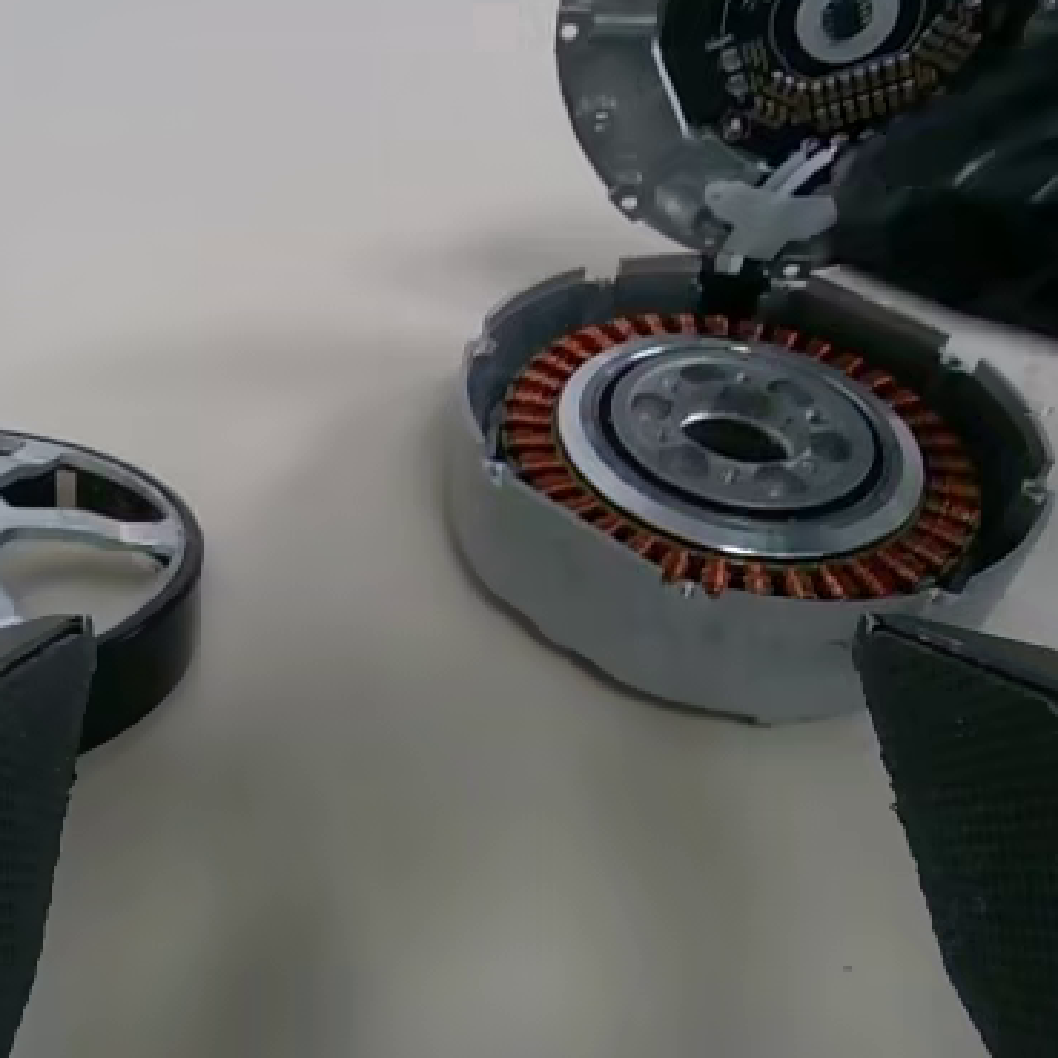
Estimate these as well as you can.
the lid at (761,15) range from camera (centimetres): 18.2
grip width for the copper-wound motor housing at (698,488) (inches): 3.3
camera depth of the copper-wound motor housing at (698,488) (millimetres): 173
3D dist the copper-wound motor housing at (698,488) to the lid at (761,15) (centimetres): 8.0
